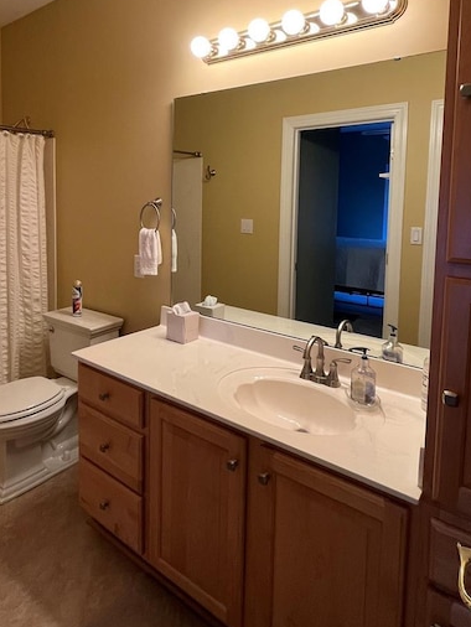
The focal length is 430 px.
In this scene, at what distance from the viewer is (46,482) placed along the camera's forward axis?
2.34 metres

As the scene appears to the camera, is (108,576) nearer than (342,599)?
No

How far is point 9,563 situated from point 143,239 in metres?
1.42

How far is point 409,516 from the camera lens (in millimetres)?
1085

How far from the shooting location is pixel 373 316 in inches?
62.5

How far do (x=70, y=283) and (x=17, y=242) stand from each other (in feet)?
1.33

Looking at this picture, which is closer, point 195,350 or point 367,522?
point 367,522

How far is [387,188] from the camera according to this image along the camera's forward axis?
4.73 ft

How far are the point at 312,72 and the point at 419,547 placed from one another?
1.49 m

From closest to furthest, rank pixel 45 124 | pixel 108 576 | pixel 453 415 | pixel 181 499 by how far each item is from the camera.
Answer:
pixel 453 415, pixel 181 499, pixel 108 576, pixel 45 124

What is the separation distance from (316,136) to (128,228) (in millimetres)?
1153

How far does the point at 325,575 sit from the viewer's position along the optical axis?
125 centimetres

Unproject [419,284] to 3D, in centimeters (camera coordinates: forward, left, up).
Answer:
(144, -60, 12)

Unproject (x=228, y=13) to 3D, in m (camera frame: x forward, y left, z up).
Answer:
(1.63, 0.03, 1.31)

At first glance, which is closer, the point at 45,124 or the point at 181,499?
the point at 181,499

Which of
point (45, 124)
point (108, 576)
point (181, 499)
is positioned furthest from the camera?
point (45, 124)

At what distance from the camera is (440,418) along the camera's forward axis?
989 millimetres

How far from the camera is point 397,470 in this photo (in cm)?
114

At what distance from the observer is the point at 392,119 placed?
4.53 ft

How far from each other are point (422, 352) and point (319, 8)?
1.29 metres

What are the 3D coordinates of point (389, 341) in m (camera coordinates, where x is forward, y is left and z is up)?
(1.56, -0.53, -0.07)

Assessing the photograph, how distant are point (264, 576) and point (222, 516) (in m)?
0.19

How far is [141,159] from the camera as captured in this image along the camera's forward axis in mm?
2090
